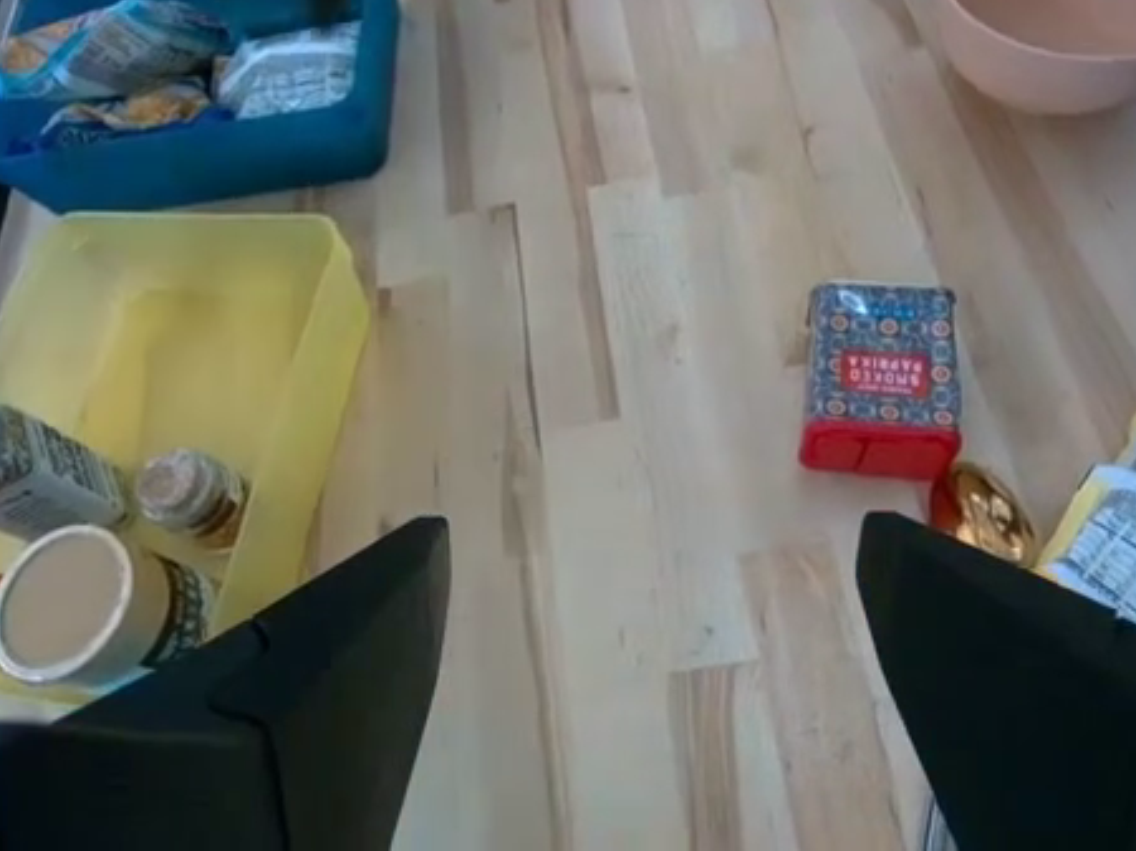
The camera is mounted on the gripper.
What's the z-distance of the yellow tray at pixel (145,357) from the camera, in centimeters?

49.2

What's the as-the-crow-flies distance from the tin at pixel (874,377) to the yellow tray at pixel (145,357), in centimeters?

41.5

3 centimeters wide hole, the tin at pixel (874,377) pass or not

No.

